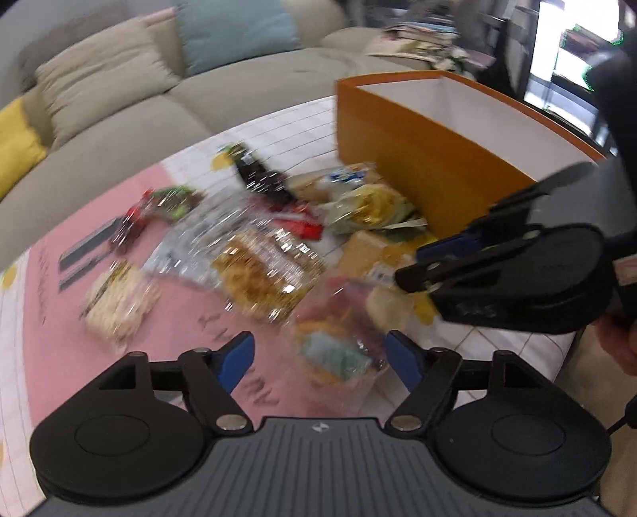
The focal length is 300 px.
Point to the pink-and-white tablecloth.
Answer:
(64, 358)

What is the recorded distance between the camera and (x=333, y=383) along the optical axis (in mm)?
166

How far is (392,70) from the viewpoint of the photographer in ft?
2.413

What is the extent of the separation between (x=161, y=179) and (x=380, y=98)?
332 millimetres

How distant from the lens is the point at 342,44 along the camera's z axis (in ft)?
3.319

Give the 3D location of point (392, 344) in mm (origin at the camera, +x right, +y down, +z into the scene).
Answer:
(33, 36, 131)

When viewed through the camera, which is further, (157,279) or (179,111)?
(179,111)

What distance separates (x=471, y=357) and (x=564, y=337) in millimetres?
119

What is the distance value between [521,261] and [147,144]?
0.626 metres

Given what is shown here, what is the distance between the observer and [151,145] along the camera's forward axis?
1.579ft

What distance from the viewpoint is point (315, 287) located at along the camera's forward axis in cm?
19.5

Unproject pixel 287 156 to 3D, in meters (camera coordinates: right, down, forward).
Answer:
(-0.047, -0.157, 0.403)

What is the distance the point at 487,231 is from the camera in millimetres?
162

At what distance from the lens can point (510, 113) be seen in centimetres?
31.0

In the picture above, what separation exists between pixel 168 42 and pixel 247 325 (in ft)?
3.661

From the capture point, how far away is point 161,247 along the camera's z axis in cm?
28.9

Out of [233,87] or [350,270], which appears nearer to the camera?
[350,270]

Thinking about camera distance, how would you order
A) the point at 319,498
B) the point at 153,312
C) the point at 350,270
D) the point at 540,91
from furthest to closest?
the point at 540,91 > the point at 153,312 > the point at 350,270 > the point at 319,498
